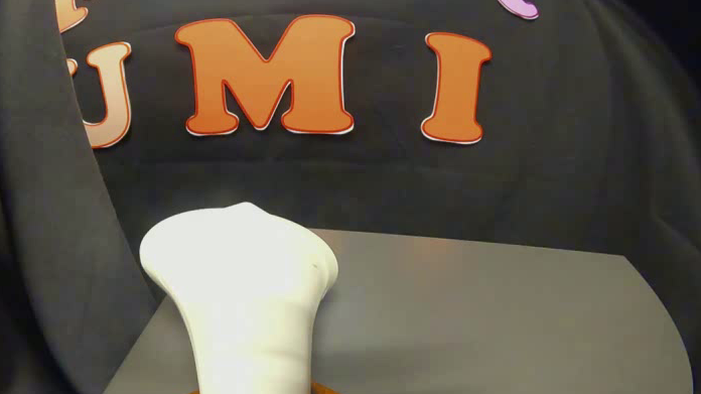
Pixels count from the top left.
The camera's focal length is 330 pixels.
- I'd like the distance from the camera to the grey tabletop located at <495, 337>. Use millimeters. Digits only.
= 193
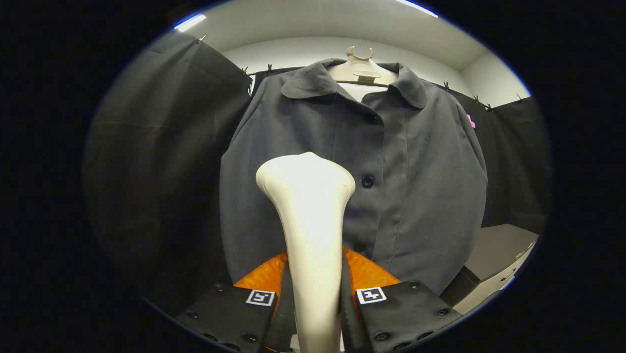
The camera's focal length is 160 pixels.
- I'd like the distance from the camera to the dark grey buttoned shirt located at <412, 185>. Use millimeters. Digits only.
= 190
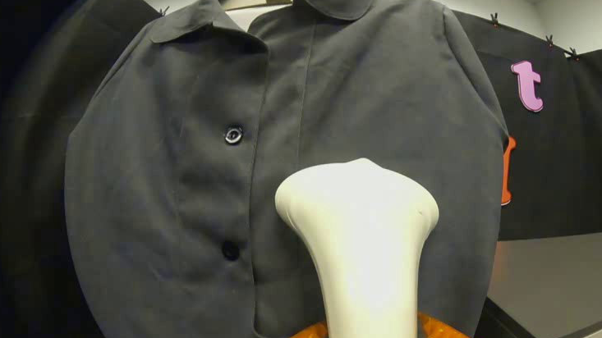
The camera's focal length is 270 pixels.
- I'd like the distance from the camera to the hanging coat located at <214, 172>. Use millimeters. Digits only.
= 204
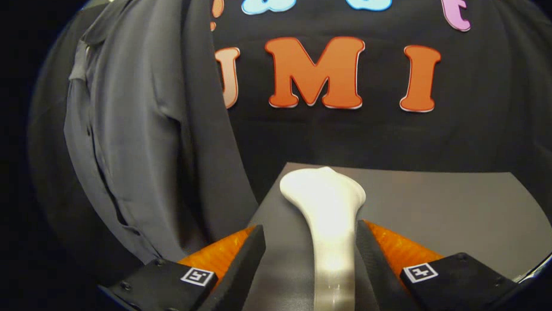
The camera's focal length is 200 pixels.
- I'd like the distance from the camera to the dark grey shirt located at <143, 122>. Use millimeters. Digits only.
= 121
